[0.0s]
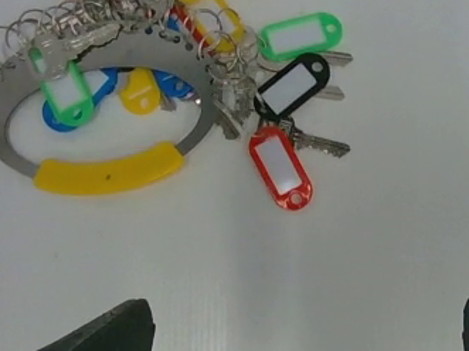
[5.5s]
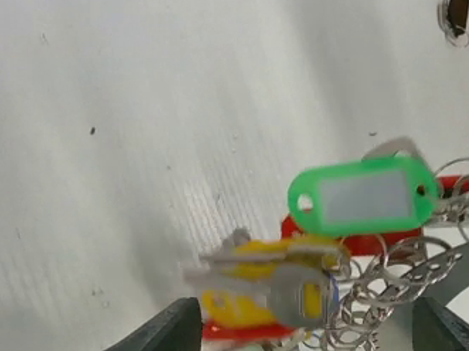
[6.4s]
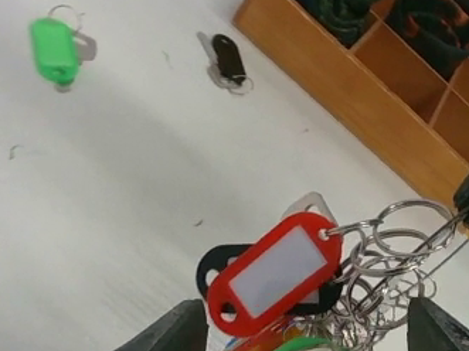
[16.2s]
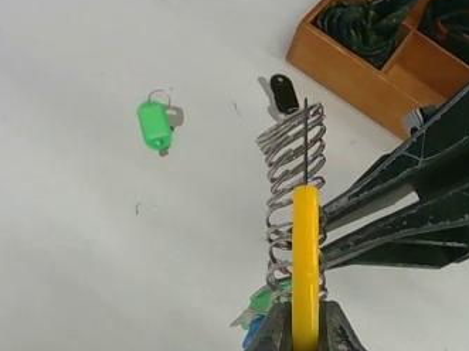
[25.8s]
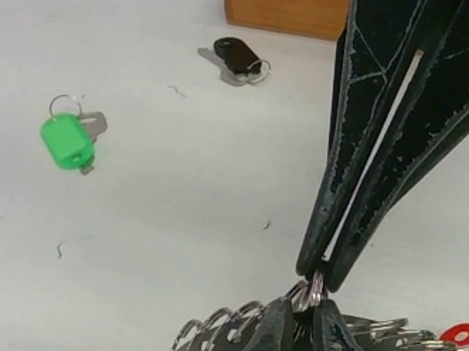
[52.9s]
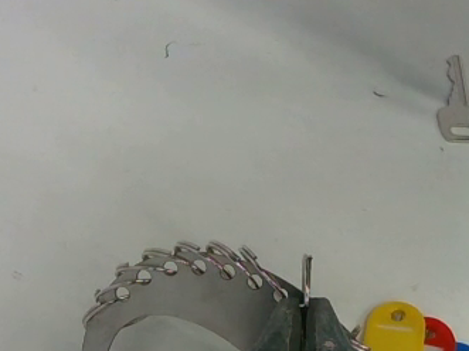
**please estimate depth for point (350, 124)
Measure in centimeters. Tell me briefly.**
The photo places point (350, 124) at a depth of 25 cm.

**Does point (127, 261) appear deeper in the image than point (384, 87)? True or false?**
False.

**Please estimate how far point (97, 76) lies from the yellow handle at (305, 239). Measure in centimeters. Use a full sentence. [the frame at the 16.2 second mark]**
The straight-line distance between point (97, 76) and the yellow handle at (305, 239) is 41 cm.

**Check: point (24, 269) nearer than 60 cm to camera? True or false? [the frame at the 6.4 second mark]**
True.

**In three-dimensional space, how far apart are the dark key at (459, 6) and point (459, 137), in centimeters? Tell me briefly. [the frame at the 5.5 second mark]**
Straight-line distance, the dark key at (459, 6) to point (459, 137): 10 cm.

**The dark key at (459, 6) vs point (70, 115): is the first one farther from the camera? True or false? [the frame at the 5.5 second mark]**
True.

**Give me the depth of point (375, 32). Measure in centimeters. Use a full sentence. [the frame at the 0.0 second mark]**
Judging by eye, point (375, 32) is 32 cm from the camera.

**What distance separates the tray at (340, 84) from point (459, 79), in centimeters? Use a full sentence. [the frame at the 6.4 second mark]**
In the real scene, the tray at (340, 84) and point (459, 79) are separated by 17 cm, point to point.

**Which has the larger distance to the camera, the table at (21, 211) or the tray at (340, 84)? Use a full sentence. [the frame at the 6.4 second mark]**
When the table at (21, 211) and the tray at (340, 84) are compared by camera distance, the farther is the tray.

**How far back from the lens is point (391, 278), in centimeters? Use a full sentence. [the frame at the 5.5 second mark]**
Seen from the camera, point (391, 278) lies at a depth of 15 cm.

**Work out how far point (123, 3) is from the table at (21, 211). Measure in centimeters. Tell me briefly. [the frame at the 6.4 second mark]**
Straight-line distance, point (123, 3) to the table at (21, 211): 19 cm.

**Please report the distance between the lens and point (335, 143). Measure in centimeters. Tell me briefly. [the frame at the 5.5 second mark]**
Point (335, 143) is at a depth of 29 cm.

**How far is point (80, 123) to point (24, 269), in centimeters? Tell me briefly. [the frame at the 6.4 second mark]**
The estimated distance from point (24, 269) to point (80, 123) is 10 cm.

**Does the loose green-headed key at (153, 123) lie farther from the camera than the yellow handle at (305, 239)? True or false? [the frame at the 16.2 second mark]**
True.

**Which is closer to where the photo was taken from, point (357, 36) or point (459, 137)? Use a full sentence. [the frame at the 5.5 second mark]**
Between point (357, 36) and point (459, 137), the one that comes first in depth is point (357, 36).

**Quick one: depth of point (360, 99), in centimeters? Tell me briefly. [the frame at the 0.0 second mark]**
Point (360, 99) appears at a camera distance of 31 cm.

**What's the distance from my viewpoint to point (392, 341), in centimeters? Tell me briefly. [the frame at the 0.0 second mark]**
The camera sees point (392, 341) at a depth of 28 cm.

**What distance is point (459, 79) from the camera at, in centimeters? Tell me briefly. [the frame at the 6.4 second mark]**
Point (459, 79) appears at a camera distance of 53 cm.

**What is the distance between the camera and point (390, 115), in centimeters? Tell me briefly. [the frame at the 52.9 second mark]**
Point (390, 115) is at a depth of 25 cm.

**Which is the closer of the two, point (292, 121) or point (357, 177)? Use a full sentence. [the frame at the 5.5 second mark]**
From the camera's viewpoint, the closer of point (292, 121) and point (357, 177) is point (357, 177).

